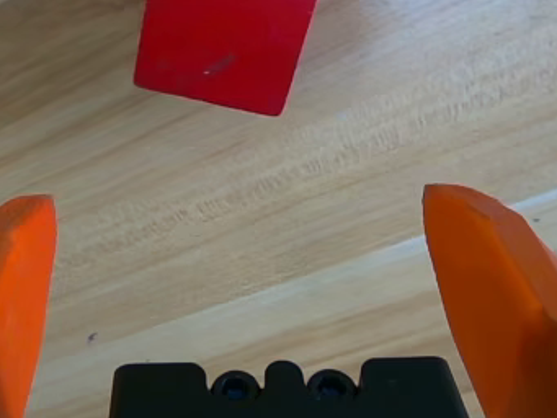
Q1. Let me know the depth of the point at (147,144).
A1. 217 millimeters

Q2. What's the distance from my viewpoint to the red cube at (227,10)?
A2. 151 millimeters

Q3. Can you estimate how far the point at (201,105) is from the red cube at (227,10)?
A3. 61 millimeters

Q4. I'd like to know the distance between the point at (111,54) and the point at (147,144).
A4. 34 millimeters

Q5. Work out how far the point at (111,54) is from the camera's viewpoint.
A5. 197 millimeters

